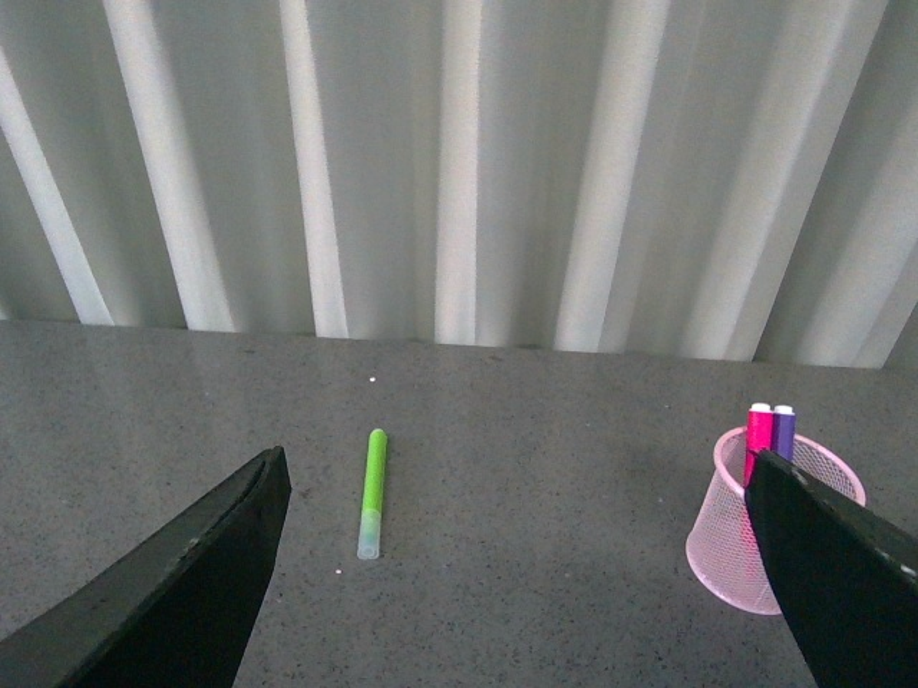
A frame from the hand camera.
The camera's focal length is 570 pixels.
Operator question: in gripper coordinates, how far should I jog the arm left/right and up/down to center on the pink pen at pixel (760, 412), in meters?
right by 0.190 m and down by 0.152 m
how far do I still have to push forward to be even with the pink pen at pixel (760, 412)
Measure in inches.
8.9 in
